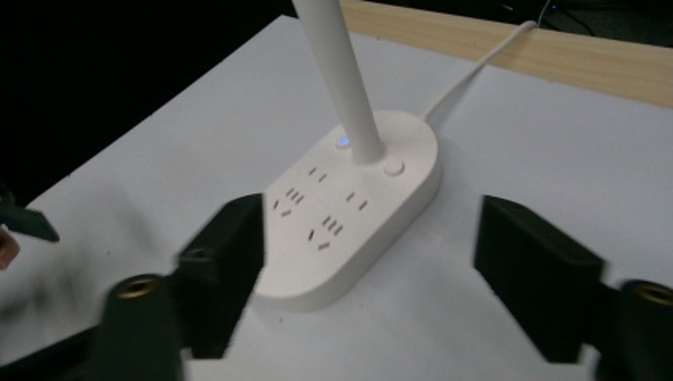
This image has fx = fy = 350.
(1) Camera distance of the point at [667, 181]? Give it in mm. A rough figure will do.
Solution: ~212 millimetres
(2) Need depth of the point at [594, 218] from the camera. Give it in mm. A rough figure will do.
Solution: ~212 millimetres
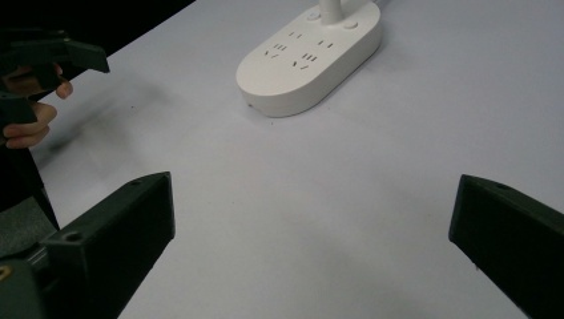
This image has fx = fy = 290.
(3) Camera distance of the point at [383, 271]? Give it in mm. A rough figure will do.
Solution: ~180 millimetres
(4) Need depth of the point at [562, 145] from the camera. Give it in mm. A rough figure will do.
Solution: ~196 millimetres
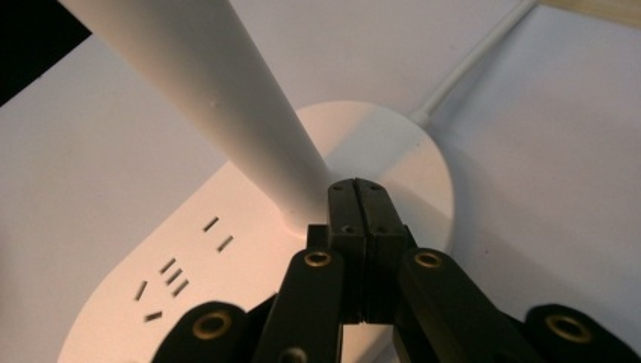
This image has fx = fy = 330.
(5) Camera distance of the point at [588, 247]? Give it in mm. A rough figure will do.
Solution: ~118 millimetres
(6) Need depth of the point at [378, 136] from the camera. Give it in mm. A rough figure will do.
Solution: ~133 millimetres
